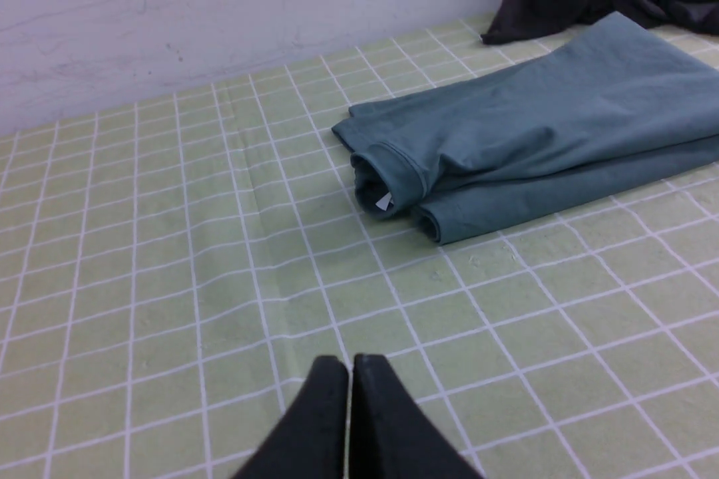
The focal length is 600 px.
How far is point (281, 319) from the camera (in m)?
0.42
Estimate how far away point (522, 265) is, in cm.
42.9
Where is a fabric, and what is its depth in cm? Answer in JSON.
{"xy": [492, 150], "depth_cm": 46.0}
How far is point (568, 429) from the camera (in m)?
0.33
